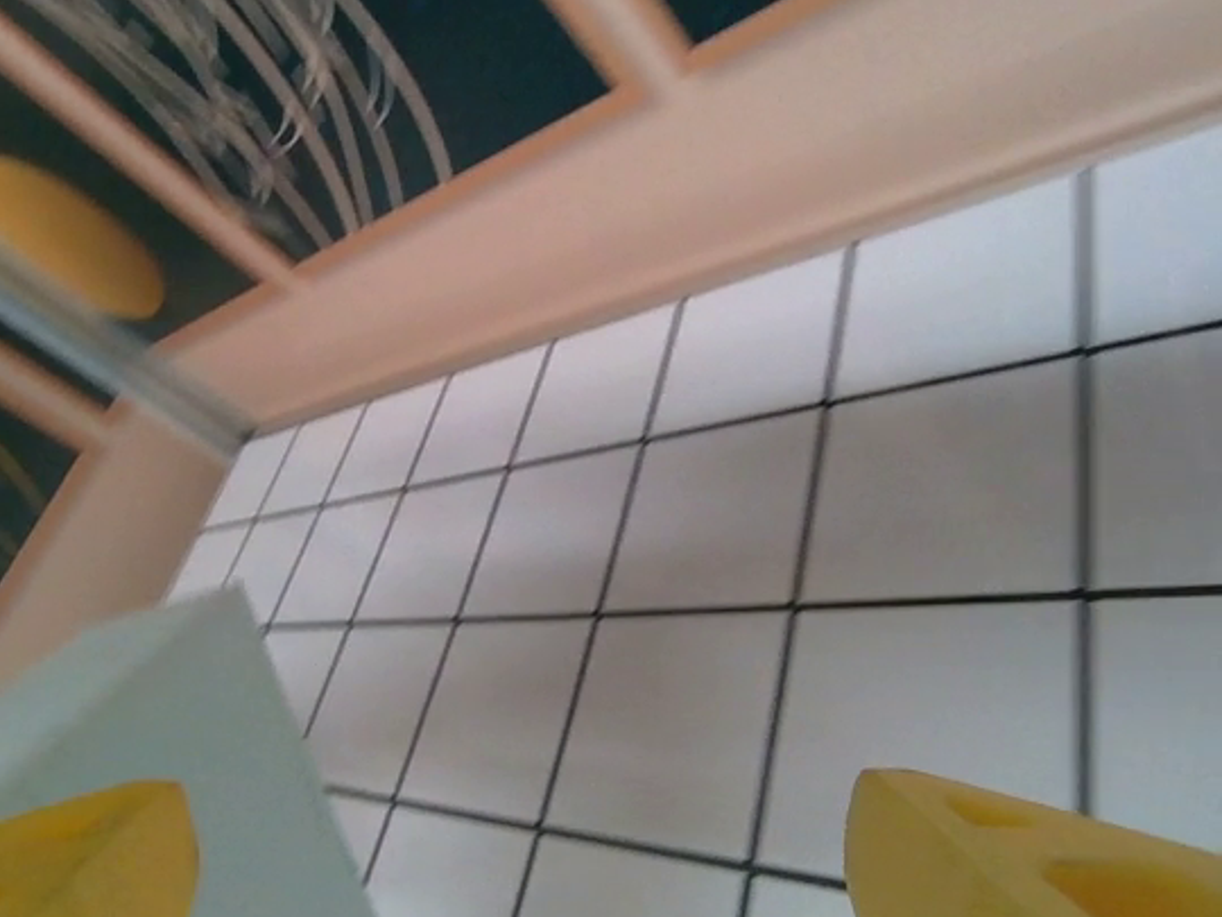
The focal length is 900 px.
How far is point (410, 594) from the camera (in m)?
0.536
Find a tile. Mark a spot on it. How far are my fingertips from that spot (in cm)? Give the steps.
Where the fingertips would meet: at (517, 824), depth ≈ 9.3 cm
Tile: at (958, 689), depth ≈ 29.3 cm
Forward = object depth - fingertip depth = 29.3 - 9.3 = 20.0 cm
Right of the fingertips ≈ 15.0 cm
Down from the fingertips ≈ 3.0 cm
Straight-line distance = sqrt(forward^2 + right^2 + down^2) = sqrt(20.0^2 + 15.0^2 + 3.0^2) = 25.2 cm
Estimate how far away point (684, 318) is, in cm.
50.0
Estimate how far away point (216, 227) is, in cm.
65.3
